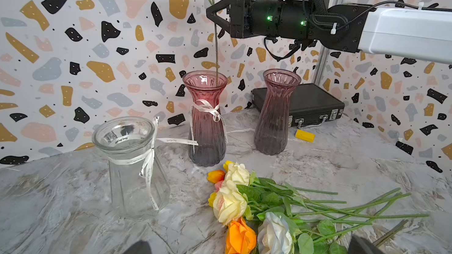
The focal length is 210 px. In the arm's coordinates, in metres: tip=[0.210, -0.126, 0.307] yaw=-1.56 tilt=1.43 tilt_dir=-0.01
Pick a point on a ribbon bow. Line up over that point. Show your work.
Ribbon bow: pixel (206, 107)
Spot straight below the gripper: below the image
Error right in the image ≈ -0.081 m
Error up in the image ≈ 0.350 m
Image right, in the arm's axes = (cos(yaw), sin(yaw)) = (cos(-1.56), sin(-1.56)) = (0.011, -1.000)
Image up, in the arm's axes = (-sin(yaw), cos(yaw)) = (1.000, 0.011)
Move = error right × image right + error up × image up = -0.081 × (0.011, -1.000) + 0.350 × (1.000, 0.011) = (0.349, 0.085) m
New position = tip + move = (0.210, -0.126) + (0.349, 0.085) = (0.559, -0.041) m
Length of the move = √(0.349² + 0.085²) = 0.359 m
Already lined up (within 0.02 m)? 0.359 ≥ 0.02, so no
